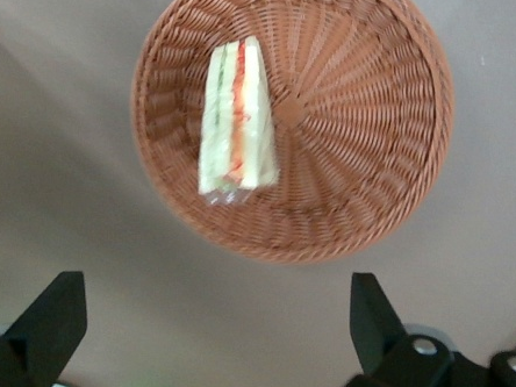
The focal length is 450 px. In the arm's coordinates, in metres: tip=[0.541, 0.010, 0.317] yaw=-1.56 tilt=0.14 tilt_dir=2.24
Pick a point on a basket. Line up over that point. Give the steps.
Basket: at (370, 93)
Going straight down, the gripper lands at: (269, 125)
Offset right in the picture ≈ 0.093 m
Offset up in the picture ≈ 0.019 m
Picture right, in the arm's axes = (cos(yaw), sin(yaw)) = (cos(-1.56), sin(-1.56)) = (0.011, -1.000)
Picture up, in the arm's axes = (-sin(yaw), cos(yaw)) = (1.000, 0.011)
Move = offset right · picture right + offset up · picture up = 0.093 · (0.011, -1.000) + 0.019 · (1.000, 0.011) = (0.020, -0.093) m
New position = tip + move = (0.541, 0.010) + (0.020, -0.093) = (0.561, -0.083) m
Distance to move = √(0.020² + (-0.093)²) = 0.095 m
Lined up to begin with (within 0.02 m)? 0.095 ≥ 0.02, so no
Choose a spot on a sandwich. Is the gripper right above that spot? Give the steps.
Sandwich: at (237, 119)
Going straight down, the gripper lands at: (269, 125)
Offset right in the picture ≈ -0.025 m
Offset up in the picture ≈ 0.009 m
Picture right, in the arm's axes = (cos(yaw), sin(yaw)) = (cos(-1.56), sin(-1.56)) = (0.011, -1.000)
Picture up, in the arm's axes = (-sin(yaw), cos(yaw)) = (1.000, 0.011)
Move = offset right · picture right + offset up · picture up = -0.025 · (0.011, -1.000) + 0.009 · (1.000, 0.011) = (0.009, 0.025) m
New position = tip + move = (0.541, 0.010) + (0.009, 0.025) = (0.550, 0.035) m
Distance to move = √(0.009² + 0.025²) = 0.027 m
Lined up (within 0.02 m)? 0.027 ≥ 0.02, so no
